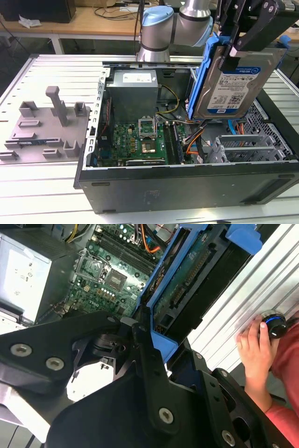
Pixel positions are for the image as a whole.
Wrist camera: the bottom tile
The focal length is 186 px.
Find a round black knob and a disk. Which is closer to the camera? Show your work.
Round black knob: at (274, 326), depth ≈ 45.7 cm
Disk: at (187, 284), depth ≈ 11.6 cm
Comparison: 11.6 < 45.7
Closer: disk
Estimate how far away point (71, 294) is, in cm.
47.0
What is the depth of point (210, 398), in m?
0.08
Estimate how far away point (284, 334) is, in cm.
46.6
